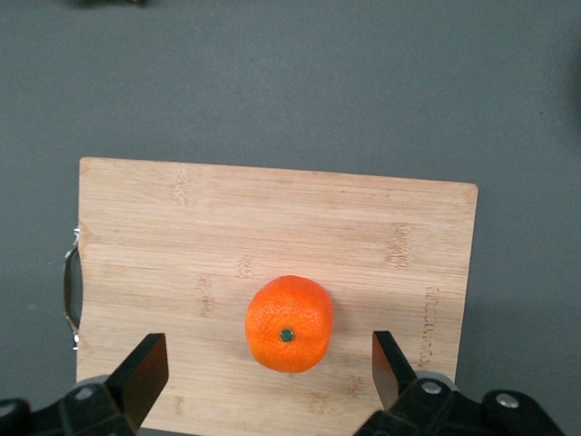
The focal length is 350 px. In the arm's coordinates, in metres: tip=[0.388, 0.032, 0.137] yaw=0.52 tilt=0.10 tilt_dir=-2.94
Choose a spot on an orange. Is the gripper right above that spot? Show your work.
Orange: at (289, 315)
Spot straight below the gripper: (289, 305)
Offset right in the picture ≈ 0.000 m
Offset up in the picture ≈ -0.007 m
Picture right, in the arm's axes = (cos(yaw), sin(yaw)) = (cos(0.52), sin(0.52)) = (0.868, 0.497)
Picture up, in the arm's axes = (-sin(yaw), cos(yaw)) = (-0.497, 0.868)
Move = offset right * picture right + offset up * picture up = 0.000 * (0.868, 0.497) + (-0.007) * (-0.497, 0.868) = (0.003, -0.006) m
New position = tip + move = (0.388, 0.032) + (0.003, -0.006) = (0.391, 0.026) m
Distance to move = sqrt(0.003^2 + (-0.006)^2) = 0.007 m
Lined up (within 0.02 m)? 0.007 < 0.02, so yes
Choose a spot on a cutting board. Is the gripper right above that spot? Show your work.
Cutting board: at (182, 240)
Spot straight below the gripper: (289, 305)
Offset right in the picture ≈ -0.097 m
Offset up in the picture ≈ 0.040 m
Picture right, in the arm's axes = (cos(yaw), sin(yaw)) = (cos(0.52), sin(0.52)) = (0.868, 0.497)
Picture up, in the arm's axes = (-sin(yaw), cos(yaw)) = (-0.497, 0.868)
Move = offset right * picture right + offset up * picture up = -0.097 * (0.868, 0.497) + 0.040 * (-0.497, 0.868) = (-0.104, -0.013) m
New position = tip + move = (0.388, 0.032) + (-0.104, -0.013) = (0.284, 0.019) m
Distance to move = sqrt((-0.104)^2 + (-0.013)^2) = 0.105 m
Lined up (within 0.02 m)? 0.105 >= 0.02, so no
